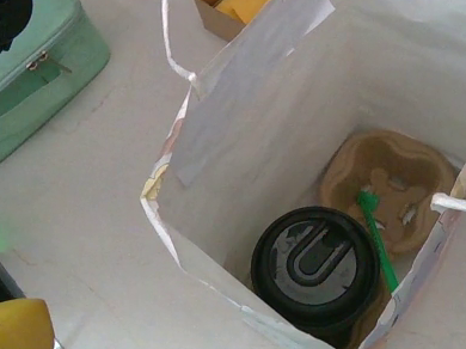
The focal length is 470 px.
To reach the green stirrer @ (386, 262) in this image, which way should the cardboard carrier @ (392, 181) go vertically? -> Down
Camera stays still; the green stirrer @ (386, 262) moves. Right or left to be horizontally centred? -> Left
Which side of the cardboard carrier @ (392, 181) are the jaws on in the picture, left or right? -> Left
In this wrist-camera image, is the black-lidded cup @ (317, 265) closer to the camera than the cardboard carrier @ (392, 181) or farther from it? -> Closer
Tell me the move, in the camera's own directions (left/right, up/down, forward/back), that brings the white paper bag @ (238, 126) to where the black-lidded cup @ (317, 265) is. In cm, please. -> Right: 5.1 centimeters, down: 9.2 centimeters, forward: 3.4 centimeters
